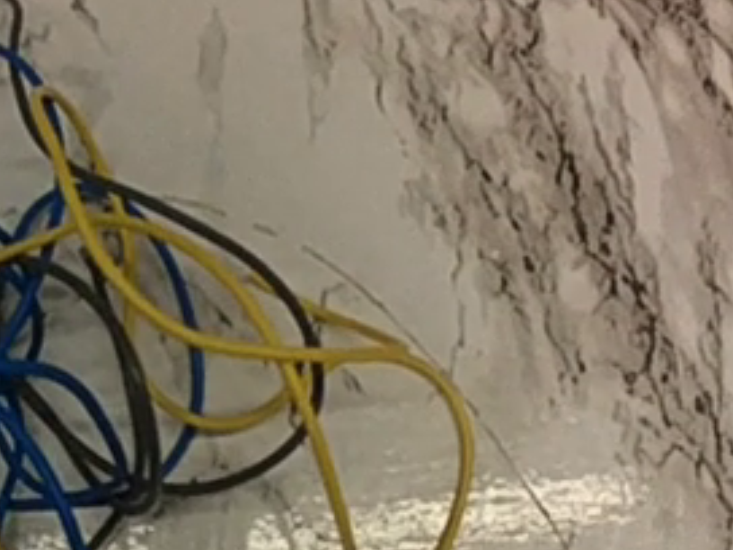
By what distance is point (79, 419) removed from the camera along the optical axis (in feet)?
0.51

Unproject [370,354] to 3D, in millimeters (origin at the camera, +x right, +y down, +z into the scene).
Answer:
(1, 14, 168)

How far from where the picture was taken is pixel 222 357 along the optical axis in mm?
163

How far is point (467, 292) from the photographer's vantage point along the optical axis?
176mm

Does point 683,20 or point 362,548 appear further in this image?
point 683,20

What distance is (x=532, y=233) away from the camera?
18.3cm

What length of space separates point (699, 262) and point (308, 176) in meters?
0.08

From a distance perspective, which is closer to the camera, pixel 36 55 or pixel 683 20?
pixel 36 55

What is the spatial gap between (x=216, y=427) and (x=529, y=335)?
6.2cm

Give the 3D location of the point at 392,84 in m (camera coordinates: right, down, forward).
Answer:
(0.006, -0.038, 0.187)

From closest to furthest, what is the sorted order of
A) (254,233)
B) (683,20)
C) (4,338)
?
(4,338) → (254,233) → (683,20)

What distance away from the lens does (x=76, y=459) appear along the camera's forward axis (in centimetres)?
15.2

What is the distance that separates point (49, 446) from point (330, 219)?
67 millimetres

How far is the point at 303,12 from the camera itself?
189mm

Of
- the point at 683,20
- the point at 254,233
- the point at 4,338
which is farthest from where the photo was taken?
the point at 683,20

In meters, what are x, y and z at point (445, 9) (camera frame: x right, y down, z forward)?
(0.018, -0.057, 0.195)

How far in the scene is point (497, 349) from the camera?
0.17m

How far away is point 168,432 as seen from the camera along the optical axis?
0.16 metres

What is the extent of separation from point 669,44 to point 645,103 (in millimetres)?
19

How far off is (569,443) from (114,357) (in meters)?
0.09

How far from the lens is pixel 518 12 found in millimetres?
199

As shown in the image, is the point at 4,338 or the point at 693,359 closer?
the point at 4,338

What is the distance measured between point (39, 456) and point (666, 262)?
128 millimetres
